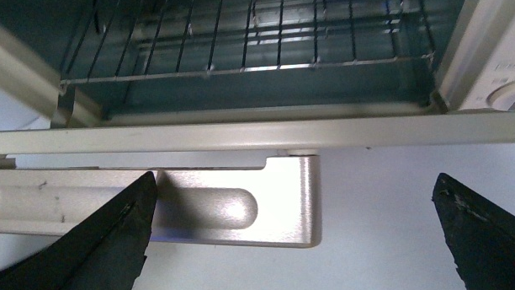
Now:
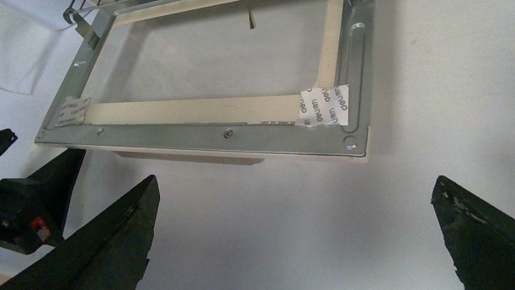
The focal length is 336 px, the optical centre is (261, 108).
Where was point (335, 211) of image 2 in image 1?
out of view
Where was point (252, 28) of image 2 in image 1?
hidden
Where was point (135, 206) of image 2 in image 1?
on the gripper
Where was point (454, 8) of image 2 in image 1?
[495, 179]
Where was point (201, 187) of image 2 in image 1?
out of view
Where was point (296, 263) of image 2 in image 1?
out of view
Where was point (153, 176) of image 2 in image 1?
on the gripper
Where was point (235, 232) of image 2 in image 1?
out of view
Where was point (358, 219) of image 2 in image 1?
out of view
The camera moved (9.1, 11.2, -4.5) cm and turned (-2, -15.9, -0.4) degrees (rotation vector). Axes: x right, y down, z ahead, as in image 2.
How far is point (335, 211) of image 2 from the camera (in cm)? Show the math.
Match in image 1: out of view, so can't triangulate
Depth by eye ≈ 20.1 cm
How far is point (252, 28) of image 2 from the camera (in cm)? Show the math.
Match in image 1: hidden, so can't triangulate
Depth by eye ≈ 29.9 cm
